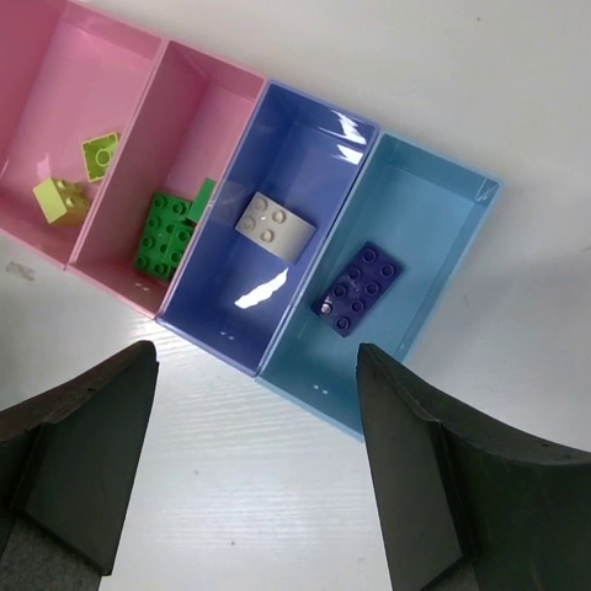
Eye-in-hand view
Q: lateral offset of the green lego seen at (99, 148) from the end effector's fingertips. The side-to-side move that centers the gripper on the green lego seen at (99, 148) is 13.4 centimetres to the left.
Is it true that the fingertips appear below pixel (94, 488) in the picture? No.
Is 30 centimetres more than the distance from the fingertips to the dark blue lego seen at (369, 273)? Yes.
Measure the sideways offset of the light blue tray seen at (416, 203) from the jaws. The left-right offset of the light blue tray seen at (416, 203) with respect to the end effector is 10.5 centimetres to the right.
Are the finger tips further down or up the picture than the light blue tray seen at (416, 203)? The finger tips are further down in the picture.
